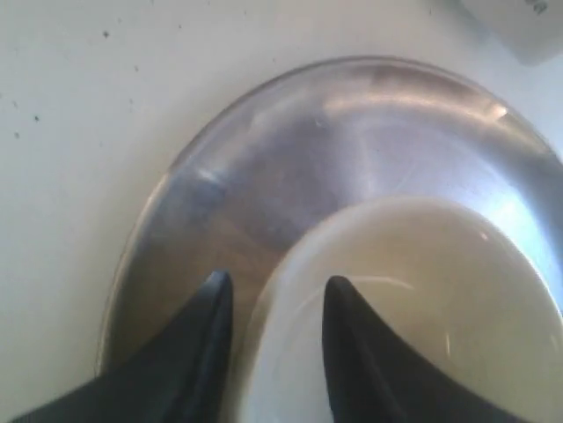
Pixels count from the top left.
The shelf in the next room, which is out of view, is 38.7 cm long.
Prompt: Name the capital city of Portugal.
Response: Lisbon

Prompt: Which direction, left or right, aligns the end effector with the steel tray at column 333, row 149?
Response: right

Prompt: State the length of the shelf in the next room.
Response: The shelf in the next room is 38.7 cm long.

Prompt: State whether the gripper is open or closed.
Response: The gripper is open.

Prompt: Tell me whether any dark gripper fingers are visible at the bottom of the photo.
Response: Yes, dark gripper fingers are visible at the bottom.

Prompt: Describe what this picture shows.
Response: A smooth, cream-coloured rounded object that looks like a bowl sits on a round, shiny metal tray on a pale surface.

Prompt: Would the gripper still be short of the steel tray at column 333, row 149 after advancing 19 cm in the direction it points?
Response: no

